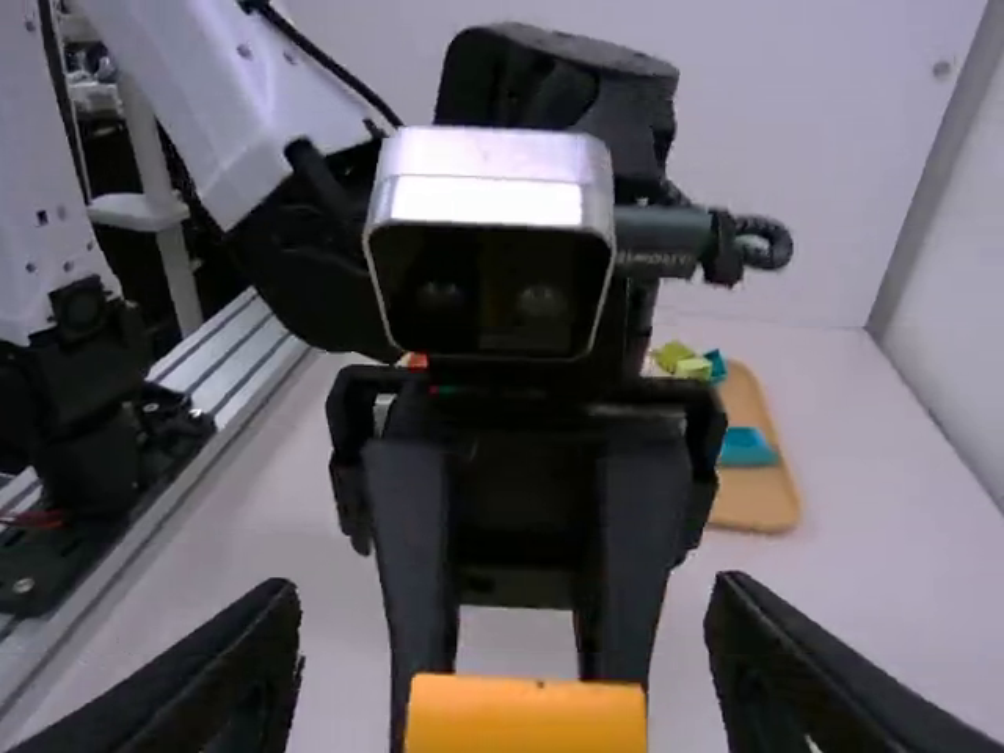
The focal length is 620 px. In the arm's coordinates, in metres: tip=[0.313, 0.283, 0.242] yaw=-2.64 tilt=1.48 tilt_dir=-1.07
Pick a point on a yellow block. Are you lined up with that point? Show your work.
Yellow block: pixel (526, 717)
Where the gripper would land if lowered straight down: below the picture
Offset right in the picture ~ 0.002 m
Offset up in the picture ~ -0.017 m, after correcting for the viewing angle (in raw pixels, the point is above the landing spot)
Picture right, in the arm's axes = (cos(yaw), sin(yaw)) = (cos(-2.64), sin(-2.64)) = (-0.877, -0.481)
Picture up, in the arm's axes = (-sin(yaw), cos(yaw)) = (0.481, -0.877)
Move = offset right * picture right + offset up * picture up = 0.002 * (-0.877, -0.481) + (-0.017) * (0.481, -0.877) = (-0.010, 0.014) m
Target = tip + move = (0.313, 0.283) + (-0.010, 0.014) = (0.303, 0.297) m
Length of the move = sqrt((-0.010)**2 + 0.014**2) = 0.017 m
Lined up (within 0.02 m)? 0.017 < 0.02, so yes
